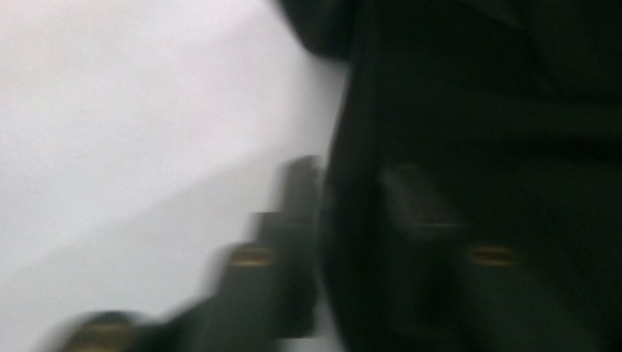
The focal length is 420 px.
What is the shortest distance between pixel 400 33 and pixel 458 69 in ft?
0.088

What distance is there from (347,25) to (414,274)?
0.098 metres

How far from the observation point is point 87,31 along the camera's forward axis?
12.9 centimetres

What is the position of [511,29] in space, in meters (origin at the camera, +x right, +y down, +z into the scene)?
(0.084, -0.062, 0.173)

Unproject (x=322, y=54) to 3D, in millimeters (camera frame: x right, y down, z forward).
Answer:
(4, -40, 137)

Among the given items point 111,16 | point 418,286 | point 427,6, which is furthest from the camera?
point 427,6

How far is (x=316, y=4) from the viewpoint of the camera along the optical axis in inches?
5.54

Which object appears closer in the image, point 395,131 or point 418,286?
point 418,286

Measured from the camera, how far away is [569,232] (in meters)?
0.142

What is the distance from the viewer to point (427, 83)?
152mm

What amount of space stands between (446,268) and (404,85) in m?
0.090

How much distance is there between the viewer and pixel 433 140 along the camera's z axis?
0.471ft

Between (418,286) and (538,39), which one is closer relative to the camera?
(418,286)

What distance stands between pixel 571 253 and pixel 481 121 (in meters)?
0.054

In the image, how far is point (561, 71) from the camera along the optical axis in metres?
0.172

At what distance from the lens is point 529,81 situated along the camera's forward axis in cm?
16.7

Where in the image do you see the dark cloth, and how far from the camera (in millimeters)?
[517, 129], 157 millimeters

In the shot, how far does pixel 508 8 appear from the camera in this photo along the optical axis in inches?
6.93
